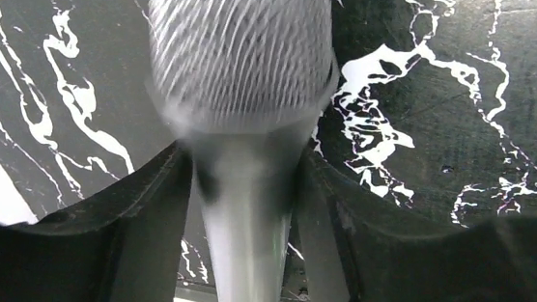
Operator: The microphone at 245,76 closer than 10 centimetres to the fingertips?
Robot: yes
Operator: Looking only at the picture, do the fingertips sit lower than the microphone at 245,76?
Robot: yes
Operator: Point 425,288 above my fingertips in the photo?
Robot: no
